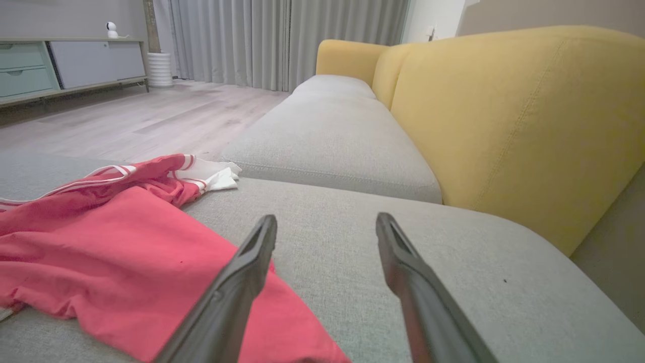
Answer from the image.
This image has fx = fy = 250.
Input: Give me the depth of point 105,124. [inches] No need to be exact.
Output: 64
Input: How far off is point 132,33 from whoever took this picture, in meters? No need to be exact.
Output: 2.60
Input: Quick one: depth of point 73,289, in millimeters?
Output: 176
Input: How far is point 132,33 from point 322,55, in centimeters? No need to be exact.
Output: 211
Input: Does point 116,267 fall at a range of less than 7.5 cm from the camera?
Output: no
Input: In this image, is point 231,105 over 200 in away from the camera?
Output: no
